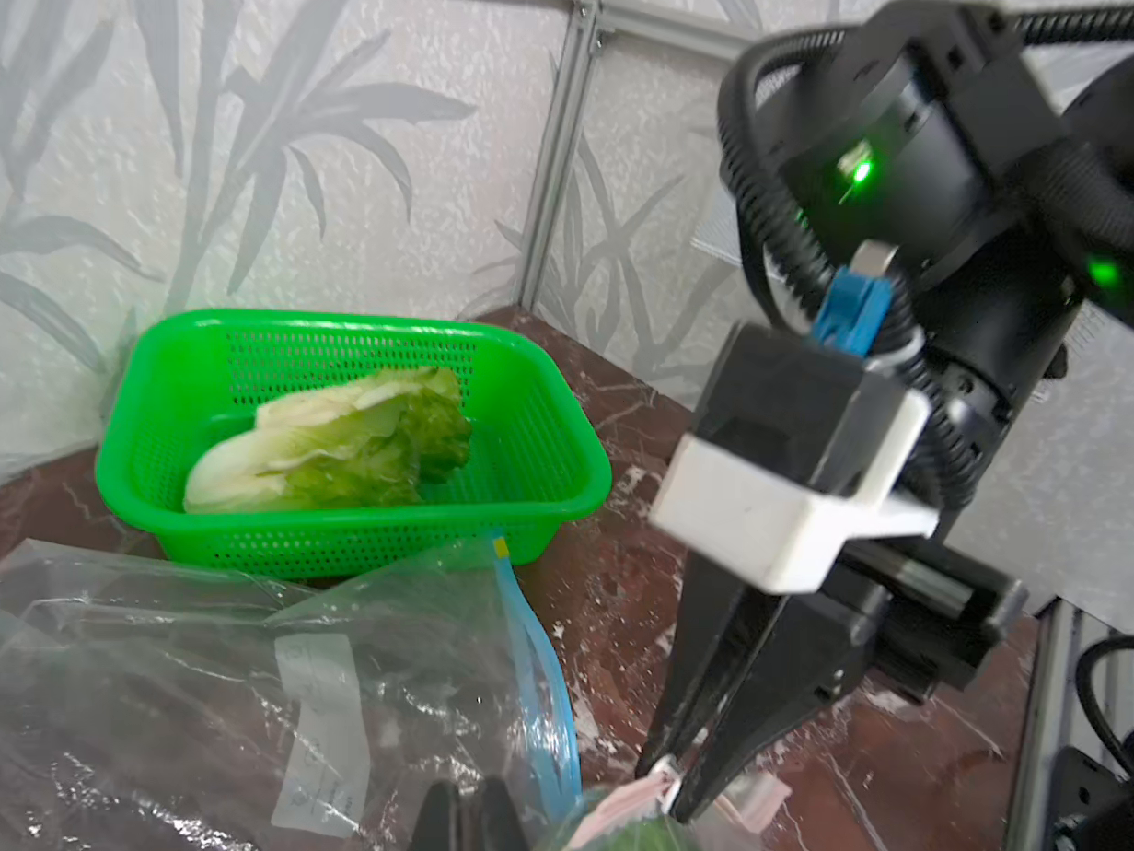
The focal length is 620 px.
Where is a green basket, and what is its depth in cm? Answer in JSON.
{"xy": [216, 361], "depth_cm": 58.0}
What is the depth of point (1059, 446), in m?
0.60
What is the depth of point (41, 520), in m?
0.49
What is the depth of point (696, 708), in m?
0.20
